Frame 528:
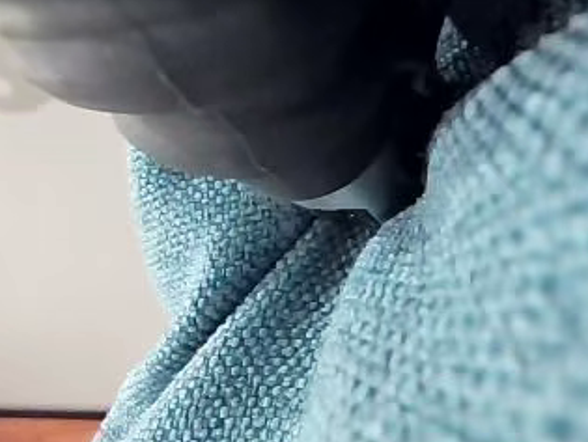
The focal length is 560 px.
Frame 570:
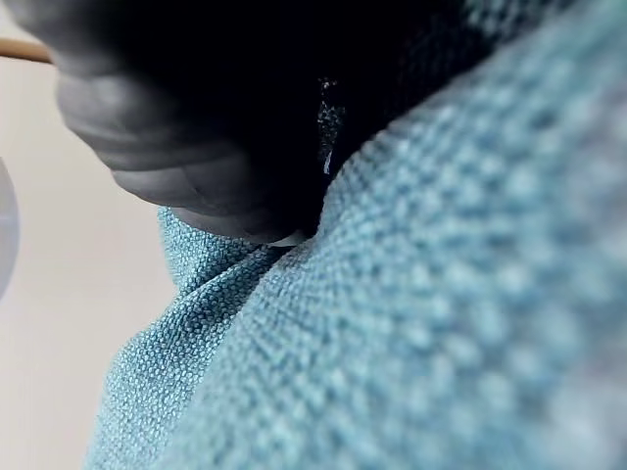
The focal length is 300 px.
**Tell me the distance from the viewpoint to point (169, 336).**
I'd say 82 millimeters.

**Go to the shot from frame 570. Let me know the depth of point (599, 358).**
I'd estimate 24 millimeters.

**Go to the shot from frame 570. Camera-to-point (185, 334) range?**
Approximately 81 millimeters.

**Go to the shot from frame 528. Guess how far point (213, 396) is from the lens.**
90 millimeters from the camera.

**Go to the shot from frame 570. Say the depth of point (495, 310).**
The camera is 27 millimeters from point (495, 310).

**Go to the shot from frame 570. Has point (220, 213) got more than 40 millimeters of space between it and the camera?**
yes

